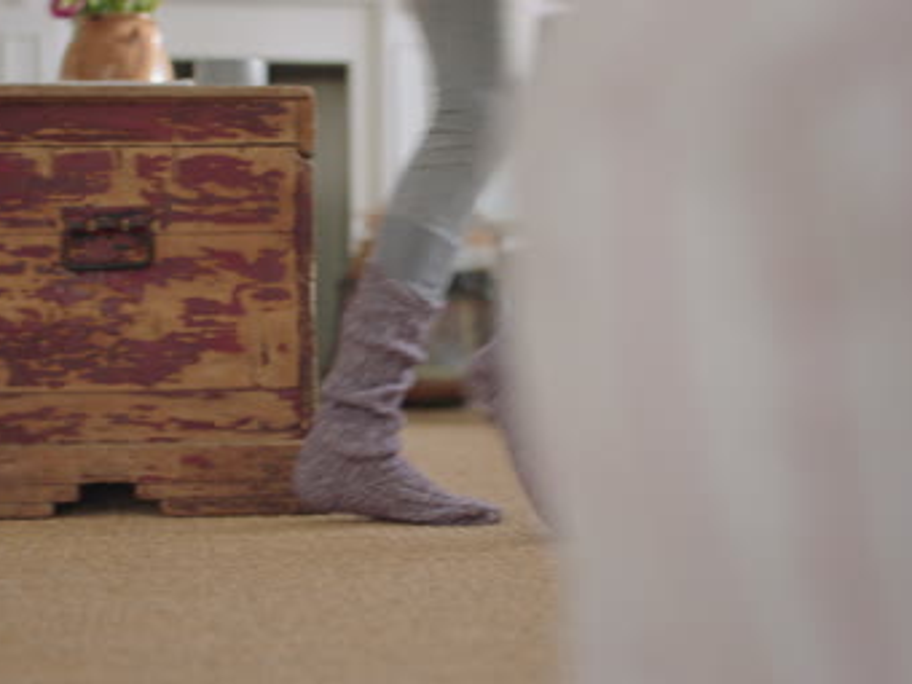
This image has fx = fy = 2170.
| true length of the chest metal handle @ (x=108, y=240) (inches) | 4.3 |
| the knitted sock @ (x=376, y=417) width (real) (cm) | 9.1 |
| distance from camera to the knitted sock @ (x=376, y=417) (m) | 2.371 |
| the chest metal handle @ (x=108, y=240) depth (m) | 2.587 |
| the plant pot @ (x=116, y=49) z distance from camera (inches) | 113.4 |
